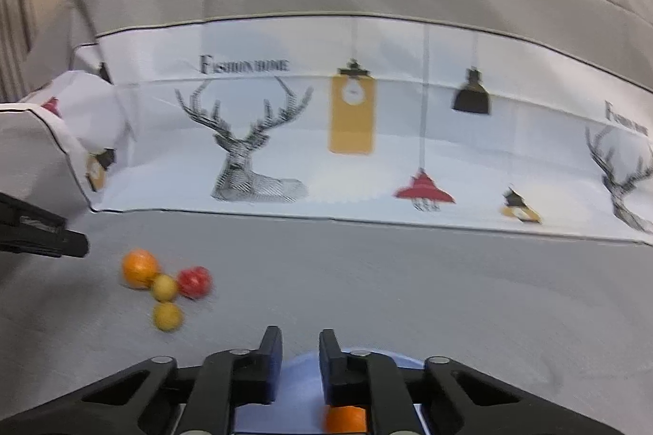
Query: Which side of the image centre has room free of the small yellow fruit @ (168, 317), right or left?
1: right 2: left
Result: 1
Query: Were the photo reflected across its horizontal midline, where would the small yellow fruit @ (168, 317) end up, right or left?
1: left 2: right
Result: 1
